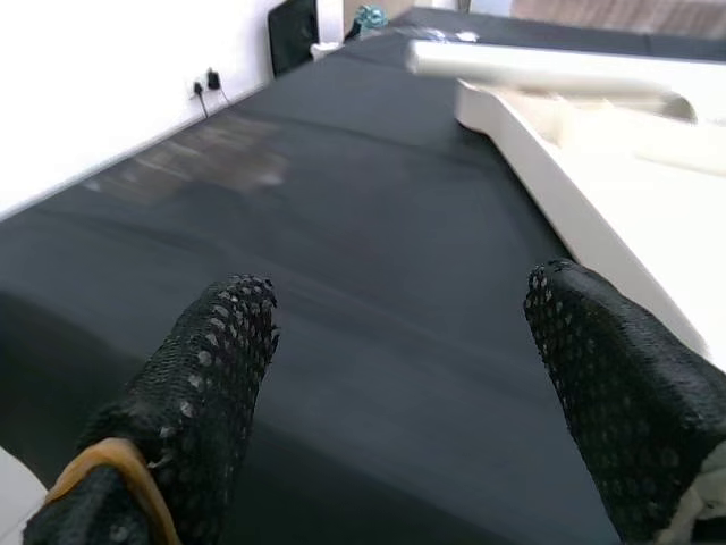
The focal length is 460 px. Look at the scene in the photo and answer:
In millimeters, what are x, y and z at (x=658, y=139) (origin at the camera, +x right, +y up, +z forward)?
(197, 88, 306)

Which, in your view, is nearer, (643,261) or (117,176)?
(643,261)

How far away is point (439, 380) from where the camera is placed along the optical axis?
0.162 m

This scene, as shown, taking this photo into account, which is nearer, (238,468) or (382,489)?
(238,468)

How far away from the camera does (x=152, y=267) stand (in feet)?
0.659

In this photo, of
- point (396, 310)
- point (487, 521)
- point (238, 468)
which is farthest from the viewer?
point (396, 310)

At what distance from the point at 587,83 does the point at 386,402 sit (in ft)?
0.948

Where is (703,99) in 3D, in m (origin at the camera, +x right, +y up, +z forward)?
(0.227, 0.114, 0.306)

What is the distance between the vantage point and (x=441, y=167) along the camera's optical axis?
11.22 inches

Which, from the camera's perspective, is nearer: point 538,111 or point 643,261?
point 643,261

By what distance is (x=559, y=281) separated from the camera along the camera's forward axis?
0.278ft

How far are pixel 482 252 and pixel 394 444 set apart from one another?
11.0 centimetres

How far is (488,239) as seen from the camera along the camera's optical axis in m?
0.229

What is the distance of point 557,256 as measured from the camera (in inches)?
8.71

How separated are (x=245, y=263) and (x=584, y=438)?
0.162 m

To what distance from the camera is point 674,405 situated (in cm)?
5.7

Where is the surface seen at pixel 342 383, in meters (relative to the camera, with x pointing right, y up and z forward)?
(-0.008, -0.039, 0.160)

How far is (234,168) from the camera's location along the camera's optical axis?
273mm

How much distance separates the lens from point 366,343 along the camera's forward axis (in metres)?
0.175

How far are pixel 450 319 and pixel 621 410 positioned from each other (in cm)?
12.0

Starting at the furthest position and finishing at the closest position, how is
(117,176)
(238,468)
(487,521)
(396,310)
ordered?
(117,176)
(396,310)
(487,521)
(238,468)

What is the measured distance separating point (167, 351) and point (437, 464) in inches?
3.89

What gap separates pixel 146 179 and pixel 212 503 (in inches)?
9.30
